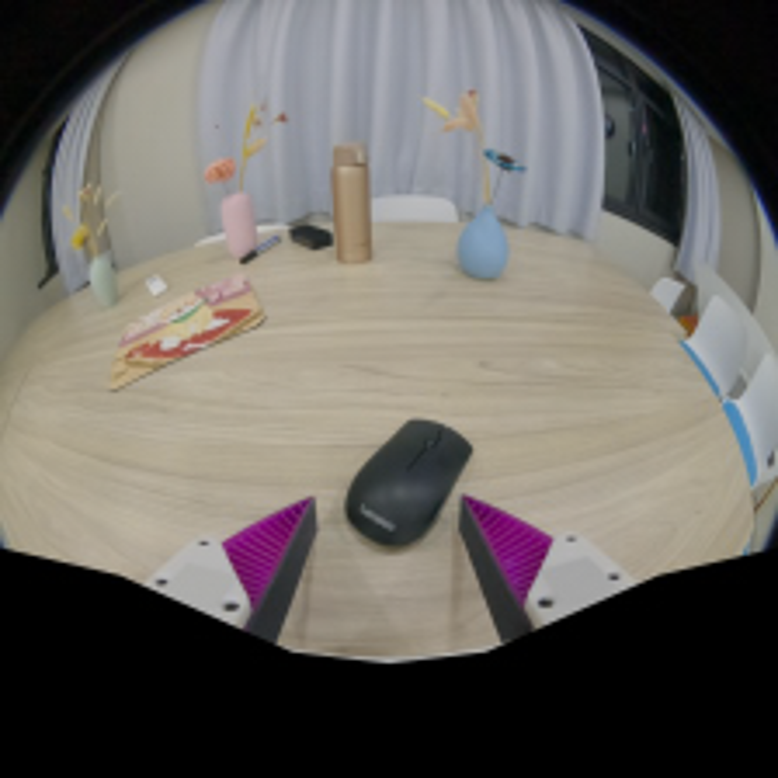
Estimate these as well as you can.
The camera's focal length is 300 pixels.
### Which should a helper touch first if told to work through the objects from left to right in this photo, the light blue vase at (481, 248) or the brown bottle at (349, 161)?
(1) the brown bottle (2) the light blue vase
1

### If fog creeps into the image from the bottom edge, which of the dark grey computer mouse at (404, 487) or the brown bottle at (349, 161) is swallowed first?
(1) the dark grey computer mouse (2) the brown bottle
1

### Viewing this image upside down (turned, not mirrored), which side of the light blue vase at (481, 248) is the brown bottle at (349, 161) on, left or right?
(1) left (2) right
2

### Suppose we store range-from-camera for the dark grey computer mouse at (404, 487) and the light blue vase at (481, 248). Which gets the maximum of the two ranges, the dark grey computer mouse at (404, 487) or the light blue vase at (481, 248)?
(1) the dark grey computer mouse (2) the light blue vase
2

